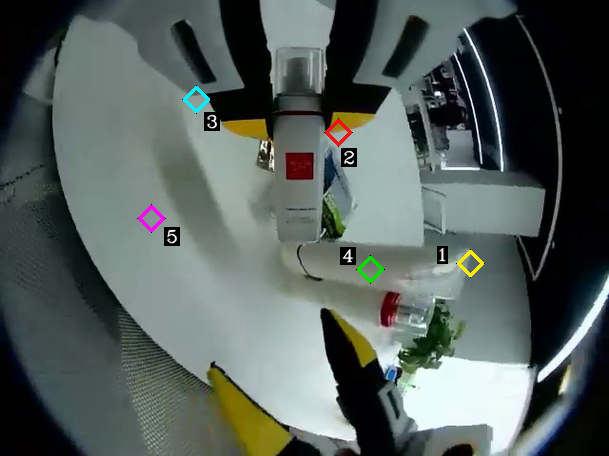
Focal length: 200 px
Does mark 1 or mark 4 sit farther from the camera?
Mark 1

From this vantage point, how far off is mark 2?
312 mm

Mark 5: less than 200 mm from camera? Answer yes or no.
Yes

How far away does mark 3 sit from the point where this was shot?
141 mm

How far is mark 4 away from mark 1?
3400 mm

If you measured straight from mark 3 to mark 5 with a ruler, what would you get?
114 mm

